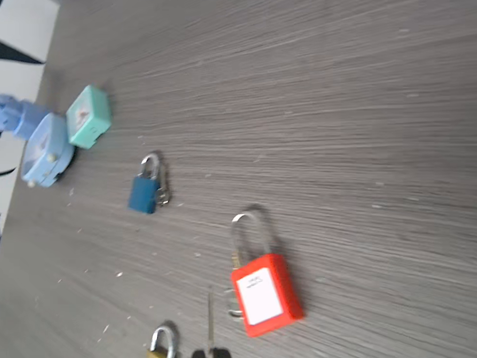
1. Which side of centre, left or right, is the only one the blue padlock at column 149, row 193 is present in?
left
2. If you swept your eyes up from the bottom edge of the picture, which of the blue padlock at column 149, row 193 or the red padlock at column 262, row 284 would you come to first?
the red padlock
3. Would shifting the red padlock at column 262, row 284 to the right, in the camera's view, reduce its clearance from the blue padlock at column 149, row 193?
no
